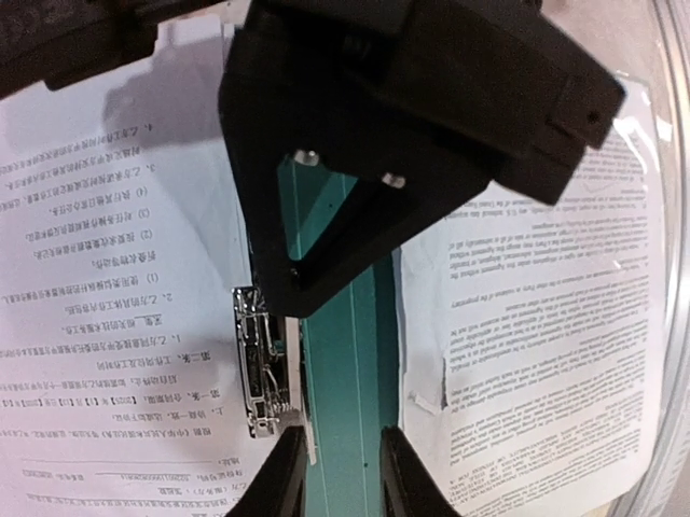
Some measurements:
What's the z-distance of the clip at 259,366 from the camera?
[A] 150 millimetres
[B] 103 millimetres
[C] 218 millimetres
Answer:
[A]
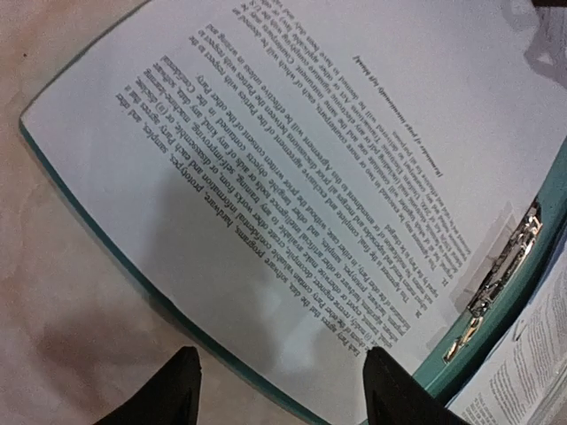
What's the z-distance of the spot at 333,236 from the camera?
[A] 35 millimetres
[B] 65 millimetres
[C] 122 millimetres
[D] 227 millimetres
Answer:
[C]
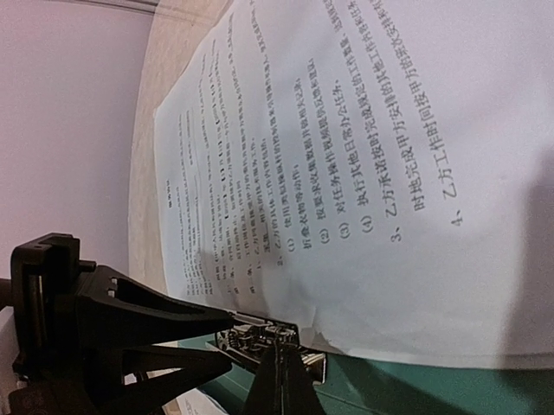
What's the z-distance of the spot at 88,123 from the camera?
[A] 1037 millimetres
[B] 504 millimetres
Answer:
[B]
